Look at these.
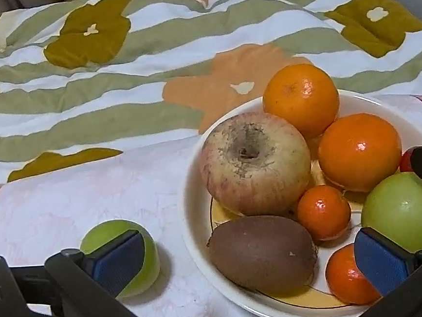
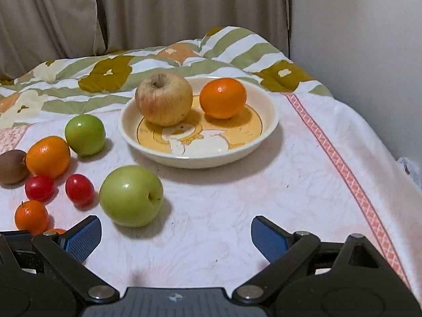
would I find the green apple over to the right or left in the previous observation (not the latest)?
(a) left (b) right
(b)
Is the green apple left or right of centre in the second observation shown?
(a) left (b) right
(a)
